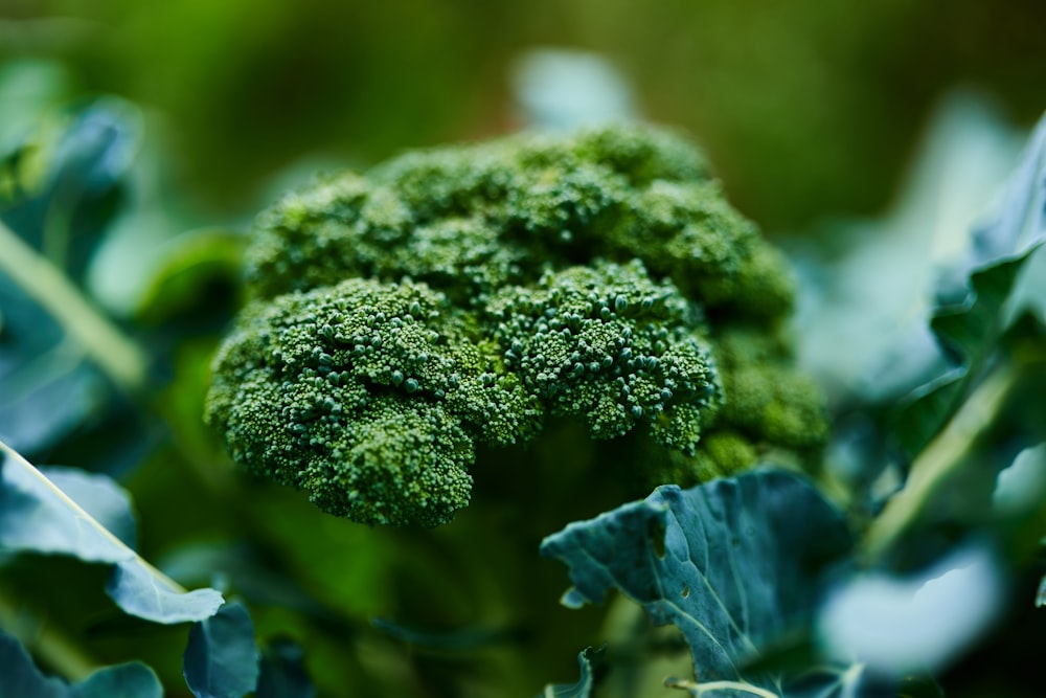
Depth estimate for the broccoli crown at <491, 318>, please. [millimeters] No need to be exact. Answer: 253 mm.
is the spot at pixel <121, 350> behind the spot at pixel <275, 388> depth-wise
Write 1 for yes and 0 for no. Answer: 1
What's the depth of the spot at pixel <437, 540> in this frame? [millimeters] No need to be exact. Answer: 281 mm.
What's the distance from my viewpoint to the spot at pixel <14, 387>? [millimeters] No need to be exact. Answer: 299 mm.
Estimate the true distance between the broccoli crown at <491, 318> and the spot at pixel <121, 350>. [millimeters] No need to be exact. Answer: 119 mm.
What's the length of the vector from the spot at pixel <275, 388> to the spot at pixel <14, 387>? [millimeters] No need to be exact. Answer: 95 mm.
